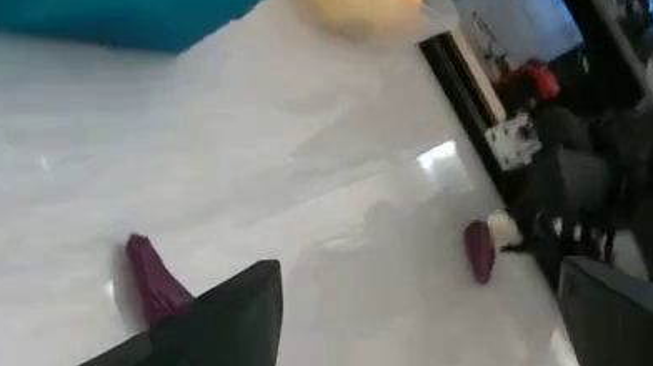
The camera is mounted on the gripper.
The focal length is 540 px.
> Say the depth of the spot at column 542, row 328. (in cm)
Approximately 52.8 centimetres.
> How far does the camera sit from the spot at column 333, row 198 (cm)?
Approximately 37.8 centimetres.
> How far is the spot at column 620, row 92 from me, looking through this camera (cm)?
Approximately 104.0 centimetres.
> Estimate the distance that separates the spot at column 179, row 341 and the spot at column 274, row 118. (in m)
Approximately 0.305 metres.
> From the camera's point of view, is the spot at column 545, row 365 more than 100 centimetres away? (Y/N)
N.
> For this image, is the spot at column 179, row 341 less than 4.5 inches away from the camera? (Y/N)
Y.
